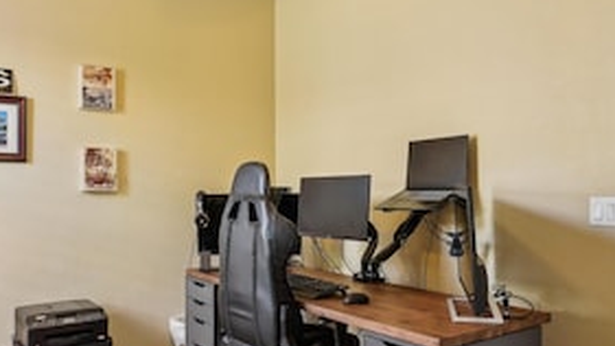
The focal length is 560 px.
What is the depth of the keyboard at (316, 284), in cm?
279.6
